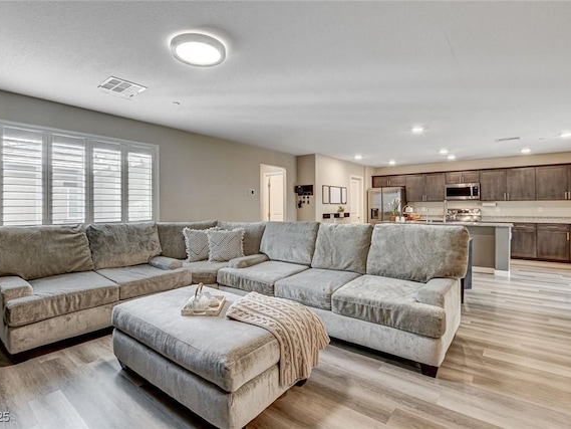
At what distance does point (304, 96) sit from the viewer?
333cm

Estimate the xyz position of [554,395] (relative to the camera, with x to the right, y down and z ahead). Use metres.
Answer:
(1.68, 1.13, 1.95)

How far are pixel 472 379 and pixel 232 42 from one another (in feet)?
9.49

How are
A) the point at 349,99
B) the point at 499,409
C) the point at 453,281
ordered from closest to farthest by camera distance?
1. the point at 499,409
2. the point at 453,281
3. the point at 349,99

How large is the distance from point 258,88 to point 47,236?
262 cm

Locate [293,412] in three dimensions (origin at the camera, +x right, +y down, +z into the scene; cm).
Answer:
(4, 115, 175)

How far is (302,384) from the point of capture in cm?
202

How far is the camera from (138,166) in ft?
13.5

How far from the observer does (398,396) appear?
1916 millimetres

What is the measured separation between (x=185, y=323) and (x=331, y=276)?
1565 mm

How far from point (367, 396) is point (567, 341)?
210 cm

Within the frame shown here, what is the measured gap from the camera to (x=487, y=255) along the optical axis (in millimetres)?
5414

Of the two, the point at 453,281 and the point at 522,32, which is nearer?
the point at 522,32

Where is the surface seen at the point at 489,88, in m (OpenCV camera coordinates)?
(2.06, -1.27, 3.15)

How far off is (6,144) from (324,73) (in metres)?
3.26

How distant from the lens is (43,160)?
3228 mm

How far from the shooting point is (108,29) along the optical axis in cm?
199

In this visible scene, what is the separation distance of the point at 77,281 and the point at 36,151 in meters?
1.58

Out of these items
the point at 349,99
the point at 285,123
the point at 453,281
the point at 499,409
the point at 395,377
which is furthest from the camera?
the point at 285,123

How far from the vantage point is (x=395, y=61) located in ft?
8.29

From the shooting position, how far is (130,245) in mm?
3533

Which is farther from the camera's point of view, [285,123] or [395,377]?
[285,123]

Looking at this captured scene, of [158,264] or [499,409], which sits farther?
[158,264]
